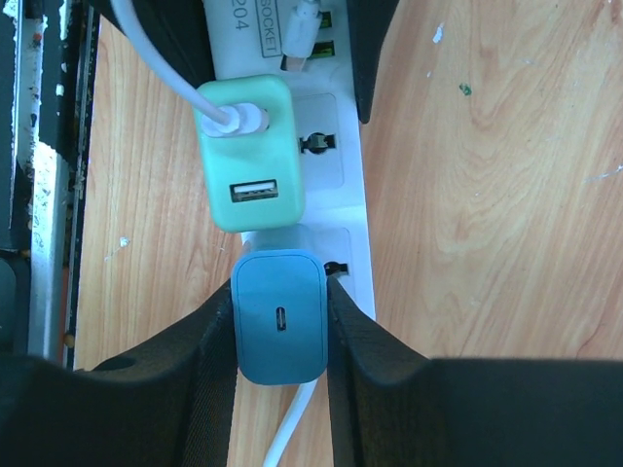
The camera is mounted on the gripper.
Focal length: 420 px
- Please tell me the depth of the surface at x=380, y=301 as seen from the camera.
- 201 mm.
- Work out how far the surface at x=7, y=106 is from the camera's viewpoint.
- 174 mm.
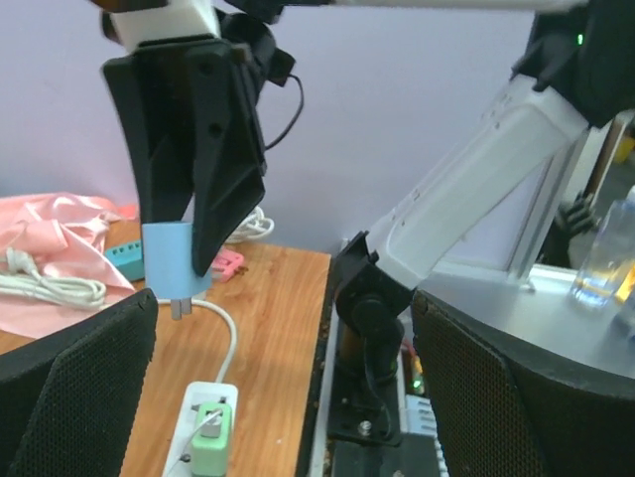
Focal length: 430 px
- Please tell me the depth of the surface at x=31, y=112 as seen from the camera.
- 719 mm.
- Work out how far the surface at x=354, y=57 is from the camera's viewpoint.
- 630 mm.
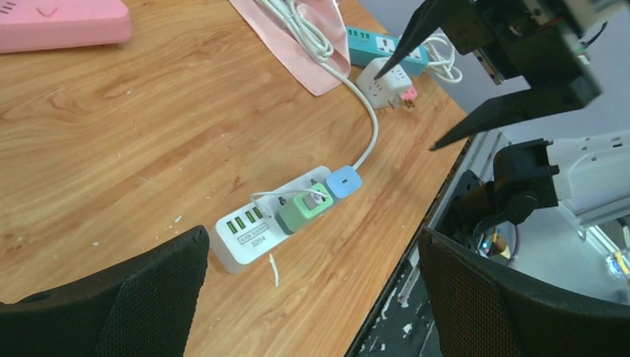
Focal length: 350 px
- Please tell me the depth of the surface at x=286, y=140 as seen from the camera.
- 449 mm.
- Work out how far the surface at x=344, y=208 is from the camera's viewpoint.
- 441 mm.
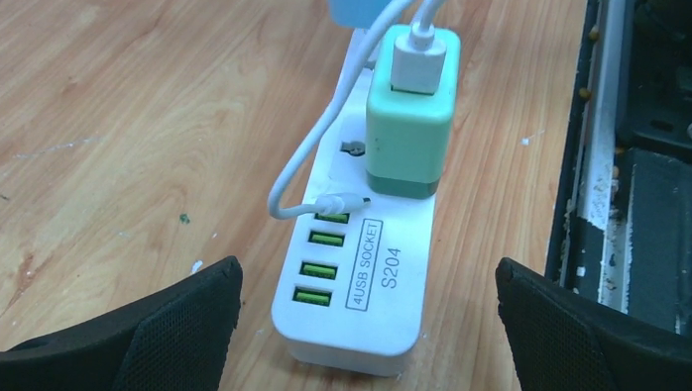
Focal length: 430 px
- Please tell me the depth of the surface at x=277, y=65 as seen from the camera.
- 247 mm.
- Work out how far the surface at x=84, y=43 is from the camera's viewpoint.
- 265 mm.
